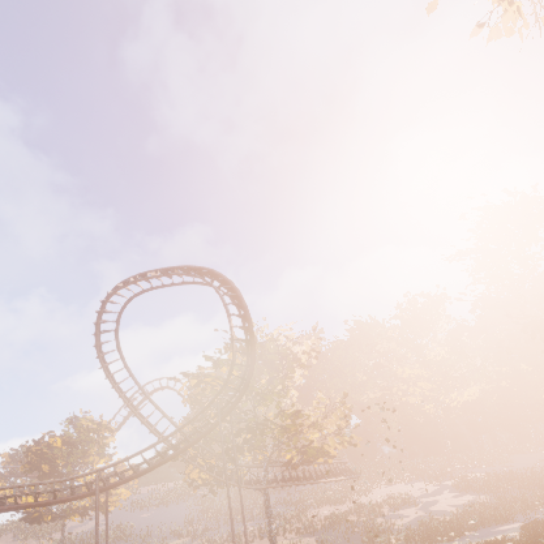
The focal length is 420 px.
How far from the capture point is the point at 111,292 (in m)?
31.9

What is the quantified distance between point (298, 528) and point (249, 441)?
47.8ft

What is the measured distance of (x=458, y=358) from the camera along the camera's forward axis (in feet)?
189

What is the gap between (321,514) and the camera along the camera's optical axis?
1832 inches

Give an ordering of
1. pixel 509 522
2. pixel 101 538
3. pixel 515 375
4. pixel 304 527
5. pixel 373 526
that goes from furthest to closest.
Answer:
1. pixel 515 375
2. pixel 101 538
3. pixel 304 527
4. pixel 373 526
5. pixel 509 522

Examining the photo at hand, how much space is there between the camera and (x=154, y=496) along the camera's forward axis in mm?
70747

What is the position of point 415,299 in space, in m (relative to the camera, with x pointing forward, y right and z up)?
(63.27, 22.64, -4.59)

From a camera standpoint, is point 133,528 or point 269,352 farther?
point 133,528

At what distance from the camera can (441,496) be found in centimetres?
4323

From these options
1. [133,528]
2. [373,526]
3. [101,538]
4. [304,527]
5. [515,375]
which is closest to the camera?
[373,526]

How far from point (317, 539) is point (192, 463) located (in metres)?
15.4

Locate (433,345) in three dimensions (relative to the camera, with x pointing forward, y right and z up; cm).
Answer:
(6923, 2834, -1299)

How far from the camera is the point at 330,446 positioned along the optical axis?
118 feet

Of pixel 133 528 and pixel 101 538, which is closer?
pixel 101 538

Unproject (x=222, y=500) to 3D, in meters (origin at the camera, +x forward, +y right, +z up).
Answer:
(61.04, -7.42, -35.15)

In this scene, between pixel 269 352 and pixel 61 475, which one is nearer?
pixel 269 352

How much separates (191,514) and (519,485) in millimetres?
43447

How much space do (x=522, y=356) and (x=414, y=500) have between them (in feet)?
98.6

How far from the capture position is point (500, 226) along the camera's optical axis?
64.5 metres

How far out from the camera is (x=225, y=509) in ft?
187

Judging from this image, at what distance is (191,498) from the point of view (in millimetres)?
68815

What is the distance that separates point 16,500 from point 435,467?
54.3m

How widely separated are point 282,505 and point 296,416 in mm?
31427
